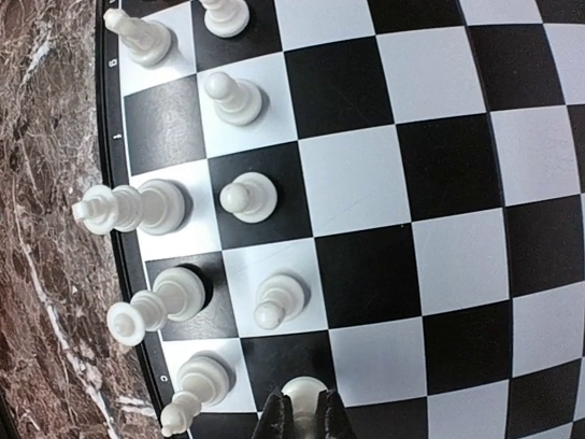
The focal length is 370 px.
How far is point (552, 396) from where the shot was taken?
0.352 feet

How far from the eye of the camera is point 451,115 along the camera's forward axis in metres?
0.108

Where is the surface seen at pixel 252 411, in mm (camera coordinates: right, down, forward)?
(-16, 72, 126)

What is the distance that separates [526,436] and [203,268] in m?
0.144

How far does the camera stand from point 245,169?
120 mm

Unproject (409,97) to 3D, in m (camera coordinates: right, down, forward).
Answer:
(0.037, -0.039, 0.110)

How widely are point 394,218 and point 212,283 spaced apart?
0.065 metres

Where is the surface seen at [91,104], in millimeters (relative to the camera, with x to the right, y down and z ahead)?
(-92, -52, 147)

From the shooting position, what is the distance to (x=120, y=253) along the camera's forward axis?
130mm

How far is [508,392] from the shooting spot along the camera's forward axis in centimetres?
11.0

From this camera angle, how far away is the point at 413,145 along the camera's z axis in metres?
0.111

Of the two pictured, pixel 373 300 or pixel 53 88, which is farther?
pixel 53 88

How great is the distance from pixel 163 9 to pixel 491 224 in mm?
142

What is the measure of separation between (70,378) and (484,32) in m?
0.244

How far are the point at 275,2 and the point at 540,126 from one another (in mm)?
101

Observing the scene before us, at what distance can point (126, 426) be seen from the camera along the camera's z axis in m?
0.156

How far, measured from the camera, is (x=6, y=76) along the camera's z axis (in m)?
0.156

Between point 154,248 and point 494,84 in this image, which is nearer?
point 494,84

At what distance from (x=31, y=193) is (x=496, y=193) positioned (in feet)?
0.674

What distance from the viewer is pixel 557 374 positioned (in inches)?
4.19

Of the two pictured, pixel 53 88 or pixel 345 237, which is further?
pixel 53 88
